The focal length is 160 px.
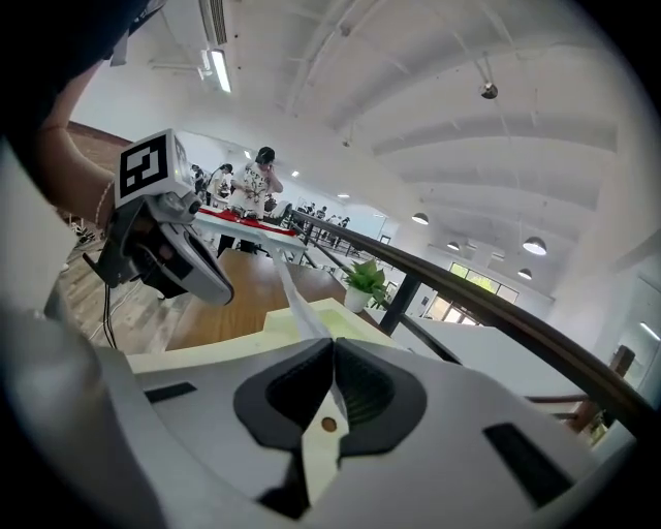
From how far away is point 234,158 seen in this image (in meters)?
3.67

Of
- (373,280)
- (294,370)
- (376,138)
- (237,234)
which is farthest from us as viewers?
(376,138)

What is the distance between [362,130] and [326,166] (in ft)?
4.30

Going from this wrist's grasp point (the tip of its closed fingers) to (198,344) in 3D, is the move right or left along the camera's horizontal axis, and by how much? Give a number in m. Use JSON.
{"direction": "left", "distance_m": 0.240}

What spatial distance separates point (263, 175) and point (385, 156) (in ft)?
11.81

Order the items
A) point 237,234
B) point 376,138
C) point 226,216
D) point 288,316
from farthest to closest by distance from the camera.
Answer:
point 376,138, point 226,216, point 237,234, point 288,316

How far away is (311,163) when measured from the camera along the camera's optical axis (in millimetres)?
3777

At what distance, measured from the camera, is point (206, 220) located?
90.6cm

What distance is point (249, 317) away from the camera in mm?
346

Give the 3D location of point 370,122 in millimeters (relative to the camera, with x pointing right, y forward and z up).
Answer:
(822, 2712, 3115)

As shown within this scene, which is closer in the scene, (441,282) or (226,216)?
(441,282)

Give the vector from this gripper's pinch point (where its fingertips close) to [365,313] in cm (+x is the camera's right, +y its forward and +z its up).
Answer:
(13.5, 49.3, -14.8)

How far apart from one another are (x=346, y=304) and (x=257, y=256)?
0.50 m

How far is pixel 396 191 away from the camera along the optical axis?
4490 millimetres

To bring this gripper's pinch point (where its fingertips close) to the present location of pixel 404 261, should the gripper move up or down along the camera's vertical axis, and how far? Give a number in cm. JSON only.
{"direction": "up", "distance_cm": 5.8}

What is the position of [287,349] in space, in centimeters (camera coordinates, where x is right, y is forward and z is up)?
(-2.7, 8.5, -5.2)

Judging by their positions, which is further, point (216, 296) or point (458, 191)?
point (458, 191)

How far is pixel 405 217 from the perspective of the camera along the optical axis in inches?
191.99

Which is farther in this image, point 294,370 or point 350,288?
point 350,288

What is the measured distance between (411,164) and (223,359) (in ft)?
15.94

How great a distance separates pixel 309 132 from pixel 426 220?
388.2 centimetres

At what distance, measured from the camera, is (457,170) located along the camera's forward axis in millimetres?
2779

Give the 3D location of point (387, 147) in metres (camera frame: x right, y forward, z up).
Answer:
(1.375, 3.279, 2.916)

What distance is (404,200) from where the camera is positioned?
4.66m

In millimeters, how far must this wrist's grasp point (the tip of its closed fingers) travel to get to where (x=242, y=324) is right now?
302

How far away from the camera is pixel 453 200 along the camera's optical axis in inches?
148.38

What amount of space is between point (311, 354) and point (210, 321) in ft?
1.08
